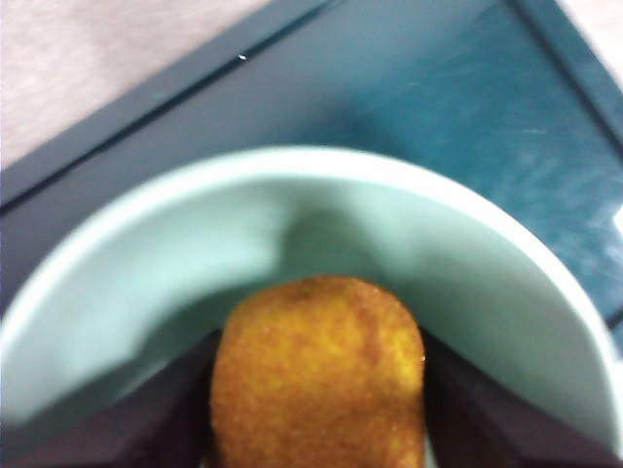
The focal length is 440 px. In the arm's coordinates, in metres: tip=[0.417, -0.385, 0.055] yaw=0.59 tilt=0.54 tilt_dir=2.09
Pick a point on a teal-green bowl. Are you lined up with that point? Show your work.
Teal-green bowl: pixel (117, 244)
Spot straight below the gripper: (322, 341)
Error right in the image ≈ -0.047 m
Error up in the image ≈ 0.023 m
Image right, in the arm's axes = (cos(yaw), sin(yaw)) = (cos(0.59), sin(0.59)) = (0.831, 0.556)
Image up, in the arm's axes = (-sin(yaw), cos(yaw)) = (-0.556, 0.831)
Move = error right × image right + error up × image up = -0.047 × (0.831, 0.556) + 0.023 × (-0.556, 0.831) = (-0.052, -0.007) m
New position = tip + move = (0.417, -0.385) + (-0.052, -0.007) = (0.365, -0.392) m
Distance to move = √((-0.052)² + (-0.007)²) = 0.052 m
Lined up (within 0.02 m)? 0.052 ≥ 0.02, so no
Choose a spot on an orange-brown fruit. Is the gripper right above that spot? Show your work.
Orange-brown fruit: pixel (316, 360)
Spot straight below the gripper: (322, 341)
Error right in the image ≈ -0.003 m
Error up in the image ≈ -0.002 m
Image right, in the arm's axes = (cos(yaw), sin(yaw)) = (cos(0.59), sin(0.59)) = (0.831, 0.556)
Image up, in the arm's axes = (-sin(yaw), cos(yaw)) = (-0.556, 0.831)
Move = error right × image right + error up × image up = -0.003 × (0.831, 0.556) + (-0.002) × (-0.556, 0.831) = (-0.001, -0.003) m
New position = tip + move = (0.417, -0.385) + (-0.001, -0.003) = (0.416, -0.388) m
Distance to move = √((-0.001)² + (-0.003)²) = 0.003 m
Lined up (within 0.02 m)? 0.003 < 0.02, so yes
